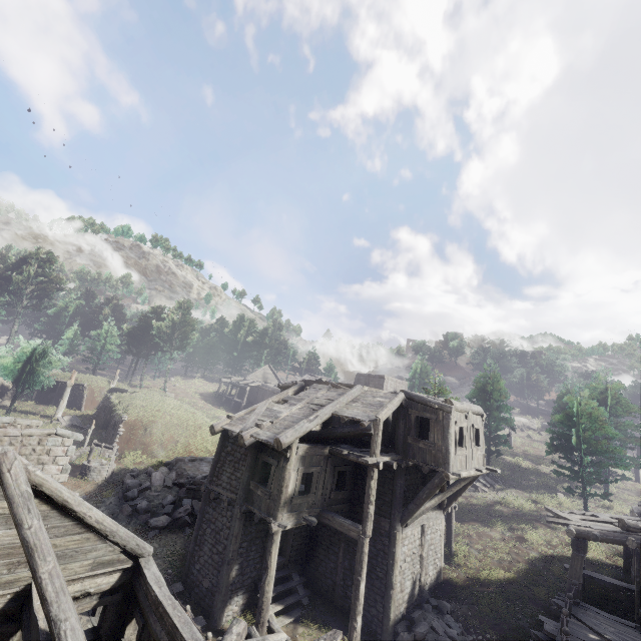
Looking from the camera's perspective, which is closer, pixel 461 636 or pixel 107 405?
pixel 461 636

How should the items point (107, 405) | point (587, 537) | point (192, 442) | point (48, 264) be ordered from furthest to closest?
point (48, 264), point (107, 405), point (192, 442), point (587, 537)

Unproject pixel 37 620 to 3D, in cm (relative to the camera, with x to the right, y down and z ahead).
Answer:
(-634, 672, 718)

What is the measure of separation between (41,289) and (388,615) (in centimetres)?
5934

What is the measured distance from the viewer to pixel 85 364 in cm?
6925

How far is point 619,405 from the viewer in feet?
103

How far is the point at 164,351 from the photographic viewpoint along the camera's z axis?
49031 millimetres

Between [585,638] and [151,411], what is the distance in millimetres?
28857

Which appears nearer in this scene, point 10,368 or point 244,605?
point 244,605

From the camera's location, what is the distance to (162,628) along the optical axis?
26.8 ft

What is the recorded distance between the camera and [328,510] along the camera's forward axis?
47.4 feet

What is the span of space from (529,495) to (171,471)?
98.9ft

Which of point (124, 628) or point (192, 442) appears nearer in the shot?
point (124, 628)

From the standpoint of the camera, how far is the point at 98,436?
27.2 m

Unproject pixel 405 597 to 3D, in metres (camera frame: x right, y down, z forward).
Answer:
(3.73, 12.20, 14.12)

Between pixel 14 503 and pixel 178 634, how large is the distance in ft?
16.1

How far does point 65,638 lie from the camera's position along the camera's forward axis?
6504 millimetres

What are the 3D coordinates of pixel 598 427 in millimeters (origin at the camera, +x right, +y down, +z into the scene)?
(20677, 7935, 23844)

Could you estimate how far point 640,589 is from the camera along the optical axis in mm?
13227

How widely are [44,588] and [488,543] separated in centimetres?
2268

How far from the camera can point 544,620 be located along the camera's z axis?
11305mm

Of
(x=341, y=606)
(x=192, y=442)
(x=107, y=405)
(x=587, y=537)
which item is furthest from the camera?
(x=107, y=405)

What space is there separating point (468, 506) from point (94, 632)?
80.5 ft
